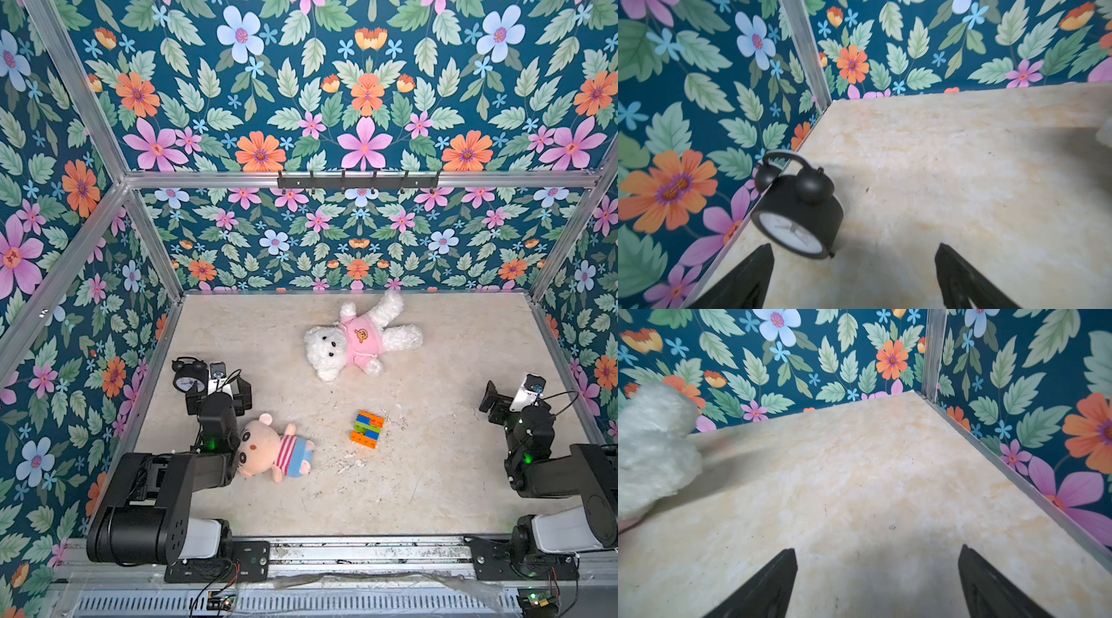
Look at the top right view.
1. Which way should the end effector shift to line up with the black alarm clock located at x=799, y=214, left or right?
Left, no doubt.
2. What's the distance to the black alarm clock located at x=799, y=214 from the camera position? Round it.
The camera is 0.15 m from the black alarm clock located at x=799, y=214.
